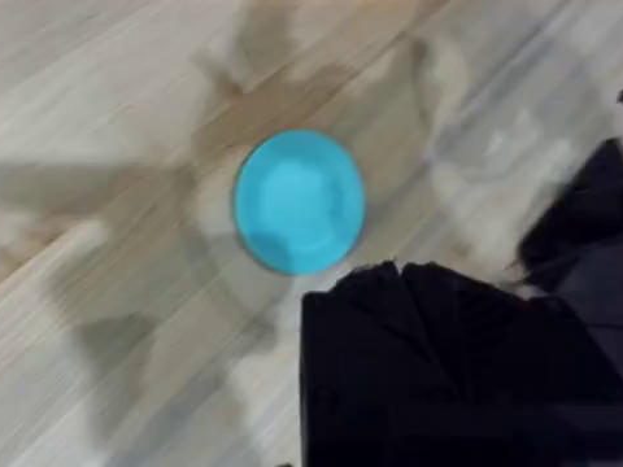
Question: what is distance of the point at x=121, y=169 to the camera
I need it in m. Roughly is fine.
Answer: 0.33

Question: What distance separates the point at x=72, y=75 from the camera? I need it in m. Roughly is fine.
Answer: 0.31

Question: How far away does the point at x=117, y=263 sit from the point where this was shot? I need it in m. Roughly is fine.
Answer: 0.32

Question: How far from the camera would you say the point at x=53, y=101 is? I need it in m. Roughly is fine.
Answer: 0.31

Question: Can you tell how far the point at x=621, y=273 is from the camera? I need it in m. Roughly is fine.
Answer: 0.54

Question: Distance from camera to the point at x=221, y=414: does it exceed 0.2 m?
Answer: Yes

